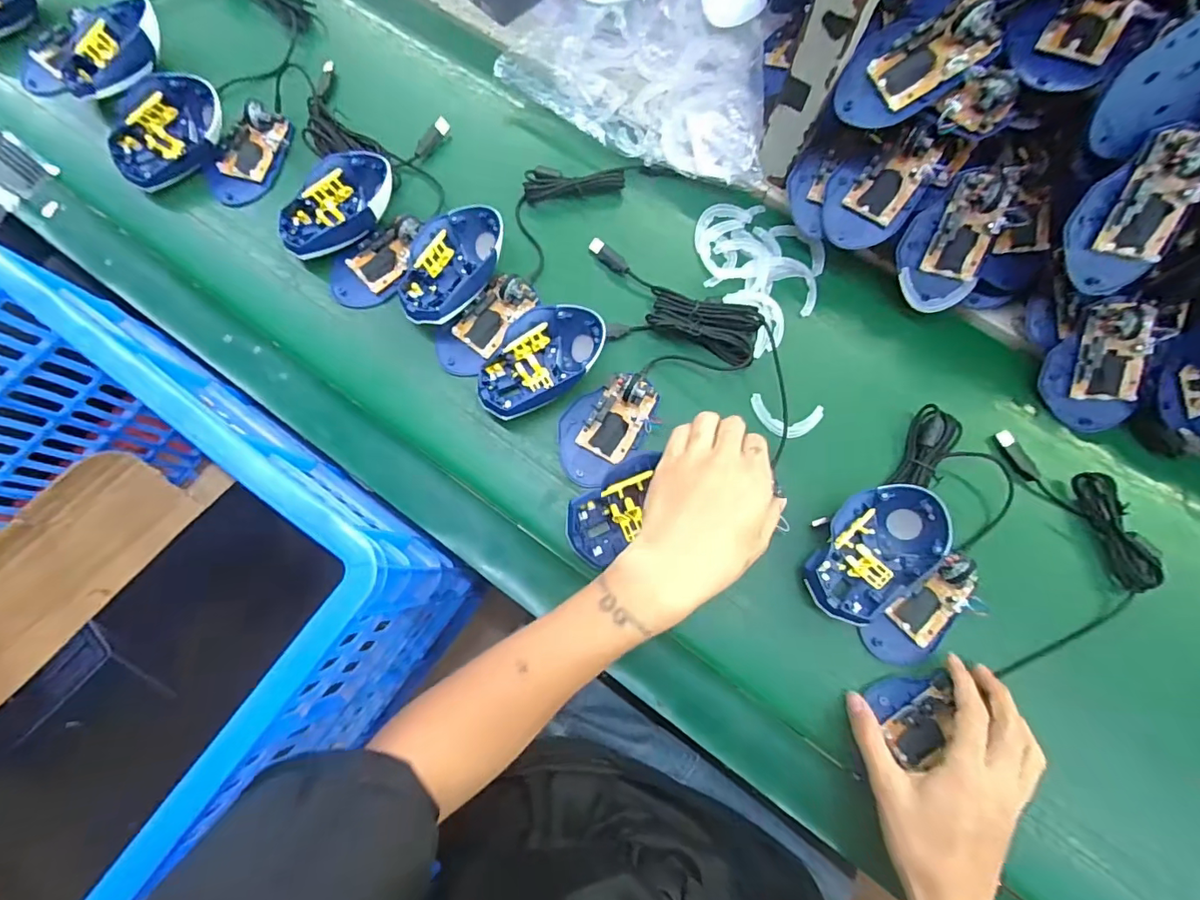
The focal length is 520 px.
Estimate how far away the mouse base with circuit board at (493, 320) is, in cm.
47.4
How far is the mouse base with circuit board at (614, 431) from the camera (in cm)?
45.2
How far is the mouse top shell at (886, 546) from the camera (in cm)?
42.0
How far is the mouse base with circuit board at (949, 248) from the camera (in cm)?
44.2
